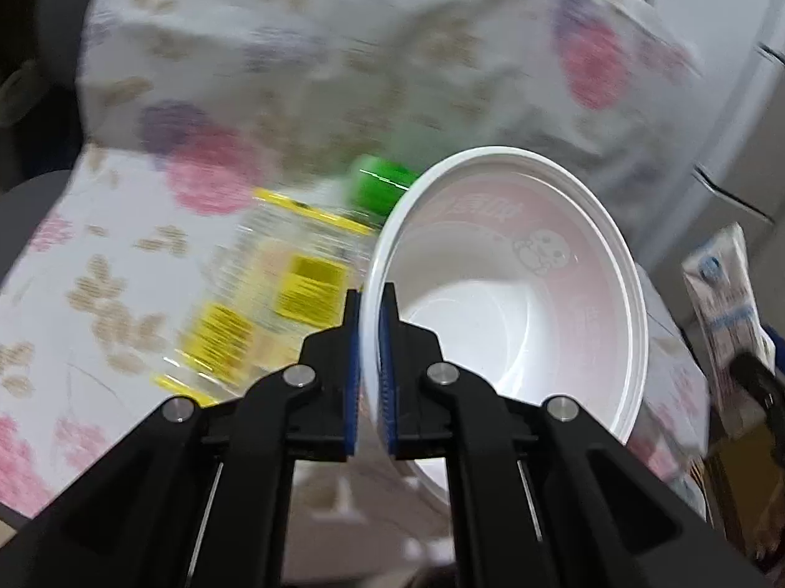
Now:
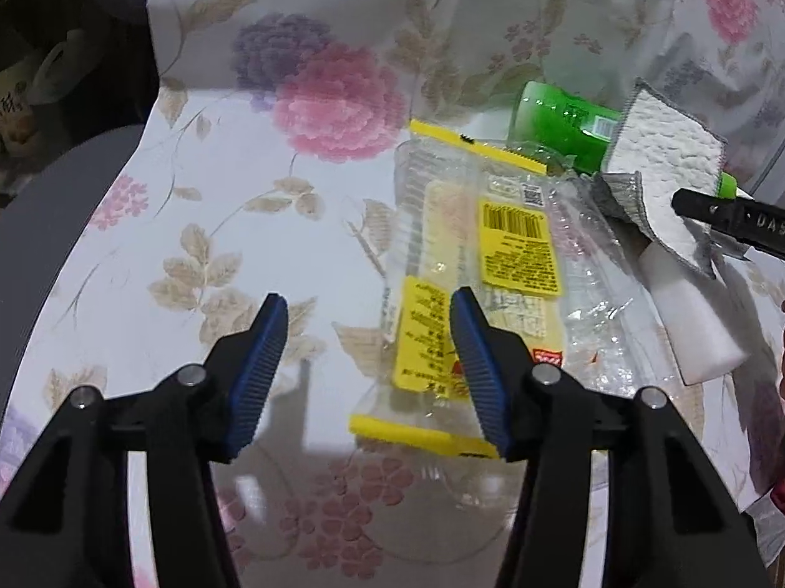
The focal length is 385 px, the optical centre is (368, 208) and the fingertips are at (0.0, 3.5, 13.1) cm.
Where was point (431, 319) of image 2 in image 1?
[221, 329]
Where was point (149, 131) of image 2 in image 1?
[76, 179]
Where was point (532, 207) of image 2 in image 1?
[338, 260]
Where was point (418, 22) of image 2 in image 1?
[273, 109]
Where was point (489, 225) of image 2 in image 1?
[295, 272]
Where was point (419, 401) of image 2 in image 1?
[192, 371]
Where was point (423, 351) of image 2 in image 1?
[207, 346]
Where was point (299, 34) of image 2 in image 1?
[184, 115]
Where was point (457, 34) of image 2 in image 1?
[304, 119]
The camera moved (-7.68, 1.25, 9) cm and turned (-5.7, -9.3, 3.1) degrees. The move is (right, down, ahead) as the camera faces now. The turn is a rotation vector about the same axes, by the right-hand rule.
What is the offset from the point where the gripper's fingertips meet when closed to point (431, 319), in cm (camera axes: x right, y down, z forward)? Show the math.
Match in image 1: (221, 329)
Lens distortion: too large to triangulate
Depth by eye ≈ 14.8 cm
Right of the camera ≈ 2.5 cm
Down from the camera ≈ 4.4 cm
From the fingertips = (right, down, depth) − fingertips = (2.5, 4.4, 14.8) − (0.0, 3.5, 13.1) = (2.5, 0.9, 1.7) cm
Between the fingers? maybe
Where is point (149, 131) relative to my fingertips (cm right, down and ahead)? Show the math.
Match in image 1: (76, 179)
Lens distortion: too large to triangulate
Depth by eye ≈ 27.2 cm
Right of the camera ≈ -17.8 cm
Down from the camera ≈ -6.3 cm
From the fingertips = (right, down, depth) − fingertips = (-17.8, -6.3, 27.2) − (0.0, 3.5, 13.1) = (-17.8, -9.8, 14.1) cm
Between the fingers? no
